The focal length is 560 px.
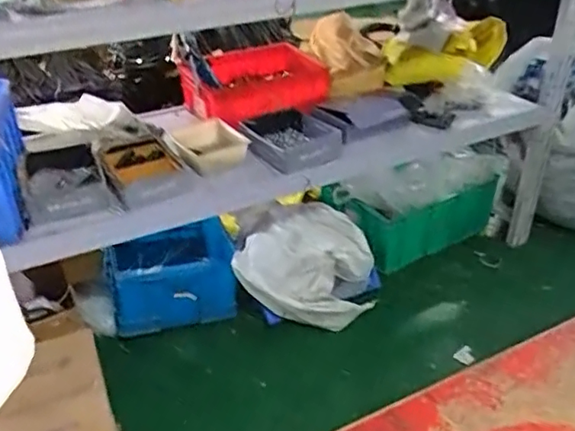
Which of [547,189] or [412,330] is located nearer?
[412,330]

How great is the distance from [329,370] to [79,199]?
922 millimetres

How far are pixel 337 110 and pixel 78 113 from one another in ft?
2.59

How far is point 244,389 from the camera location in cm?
167.8

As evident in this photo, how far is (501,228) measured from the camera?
2.33 metres

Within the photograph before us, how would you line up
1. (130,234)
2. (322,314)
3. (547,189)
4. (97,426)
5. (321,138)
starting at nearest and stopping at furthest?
(97,426) → (130,234) → (321,138) → (322,314) → (547,189)

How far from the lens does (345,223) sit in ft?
5.99

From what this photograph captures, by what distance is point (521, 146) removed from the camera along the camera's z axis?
2.00 metres

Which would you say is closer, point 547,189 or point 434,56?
point 434,56

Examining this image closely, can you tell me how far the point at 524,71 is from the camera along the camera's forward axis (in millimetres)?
2329

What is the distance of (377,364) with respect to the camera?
1743 mm

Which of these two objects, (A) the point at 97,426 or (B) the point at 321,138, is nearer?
(A) the point at 97,426

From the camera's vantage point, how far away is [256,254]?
1786 mm

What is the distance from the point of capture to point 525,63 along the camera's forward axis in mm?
2271

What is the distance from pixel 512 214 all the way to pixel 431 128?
2.253 ft

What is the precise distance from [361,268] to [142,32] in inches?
39.85

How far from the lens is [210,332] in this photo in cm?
185.0

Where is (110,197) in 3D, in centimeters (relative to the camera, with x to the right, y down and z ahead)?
(-43.0, -4.4, 136.1)

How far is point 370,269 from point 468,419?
1.28m

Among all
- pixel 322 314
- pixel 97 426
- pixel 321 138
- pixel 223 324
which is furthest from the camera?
pixel 223 324

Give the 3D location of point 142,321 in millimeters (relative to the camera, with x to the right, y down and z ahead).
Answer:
(-455, 335, 1760)

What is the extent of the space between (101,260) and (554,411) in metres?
1.55

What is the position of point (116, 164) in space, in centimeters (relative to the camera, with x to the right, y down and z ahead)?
(-45.9, -13.6, 150.1)
